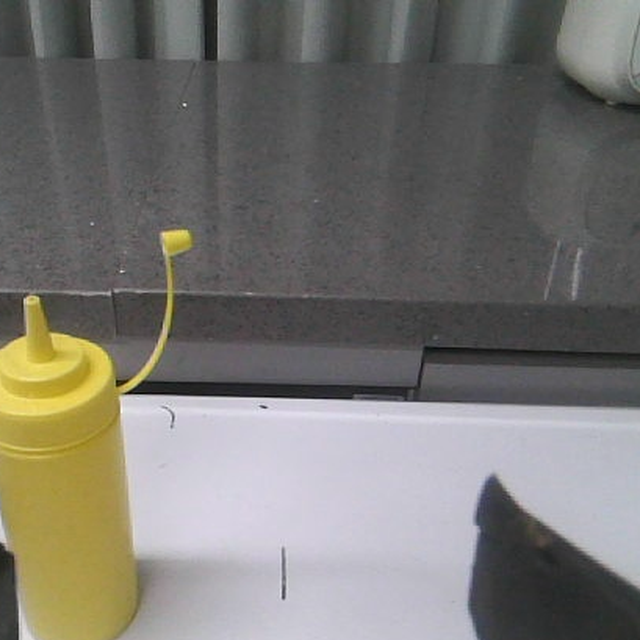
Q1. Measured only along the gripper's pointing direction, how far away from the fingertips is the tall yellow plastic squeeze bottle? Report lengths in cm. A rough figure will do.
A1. 20 cm

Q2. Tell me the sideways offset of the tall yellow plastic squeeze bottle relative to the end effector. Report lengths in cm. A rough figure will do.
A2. 8 cm to the left

